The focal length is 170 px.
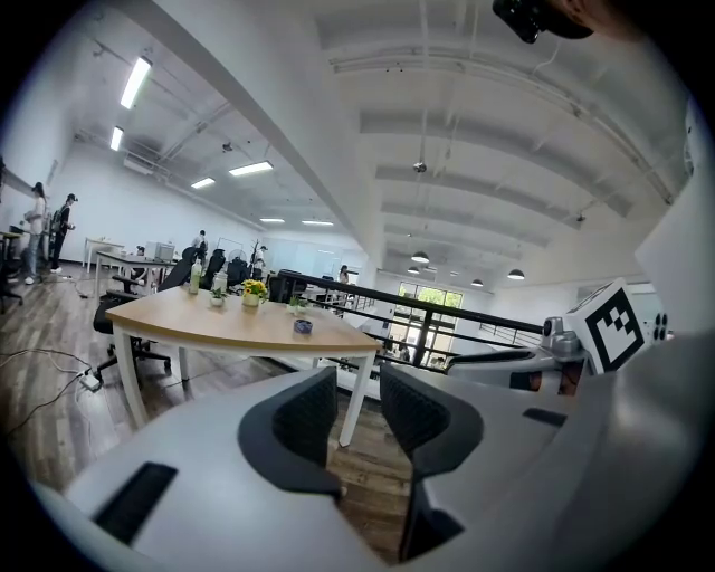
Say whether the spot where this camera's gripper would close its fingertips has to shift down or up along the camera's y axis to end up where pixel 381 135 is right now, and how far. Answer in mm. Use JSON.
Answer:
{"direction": "up", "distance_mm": 2692}

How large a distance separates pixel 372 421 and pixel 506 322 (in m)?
1.531

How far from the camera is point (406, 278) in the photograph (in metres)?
6.084

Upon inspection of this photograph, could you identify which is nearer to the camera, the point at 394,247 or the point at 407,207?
the point at 407,207

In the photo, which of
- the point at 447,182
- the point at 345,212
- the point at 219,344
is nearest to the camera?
the point at 219,344

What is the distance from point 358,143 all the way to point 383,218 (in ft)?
10.077

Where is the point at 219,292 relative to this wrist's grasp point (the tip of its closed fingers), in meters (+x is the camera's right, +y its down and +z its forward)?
(-0.766, -0.017, 0.664)

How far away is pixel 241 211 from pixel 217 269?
130.73 inches

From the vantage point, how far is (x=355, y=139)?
2.256m

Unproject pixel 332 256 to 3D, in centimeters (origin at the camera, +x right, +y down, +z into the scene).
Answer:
(-87.0, -99.6, 565.1)

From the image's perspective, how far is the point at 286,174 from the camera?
12.155ft

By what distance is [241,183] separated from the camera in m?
4.160

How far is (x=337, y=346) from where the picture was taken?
2.337 feet

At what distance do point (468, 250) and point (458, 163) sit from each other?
3.950 meters

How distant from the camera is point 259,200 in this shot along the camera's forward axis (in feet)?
16.811

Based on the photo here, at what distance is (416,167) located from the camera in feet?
6.662

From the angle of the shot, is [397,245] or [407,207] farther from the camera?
[397,245]

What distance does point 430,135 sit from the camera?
6.430ft

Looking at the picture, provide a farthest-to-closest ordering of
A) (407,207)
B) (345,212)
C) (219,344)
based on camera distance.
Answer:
1. (407,207)
2. (345,212)
3. (219,344)

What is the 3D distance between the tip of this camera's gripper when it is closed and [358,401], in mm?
950

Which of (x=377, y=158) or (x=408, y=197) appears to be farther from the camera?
(x=408, y=197)

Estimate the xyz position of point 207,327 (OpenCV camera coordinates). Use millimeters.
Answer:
(-556, 157, 491)

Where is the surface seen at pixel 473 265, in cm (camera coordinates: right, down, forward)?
(446.3, -78.7, 578.3)

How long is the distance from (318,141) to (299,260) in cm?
441.5

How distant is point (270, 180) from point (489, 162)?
17.217 ft

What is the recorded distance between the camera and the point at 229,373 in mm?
1188

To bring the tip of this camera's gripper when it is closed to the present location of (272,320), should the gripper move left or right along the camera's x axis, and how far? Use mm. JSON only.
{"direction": "left", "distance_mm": 464}
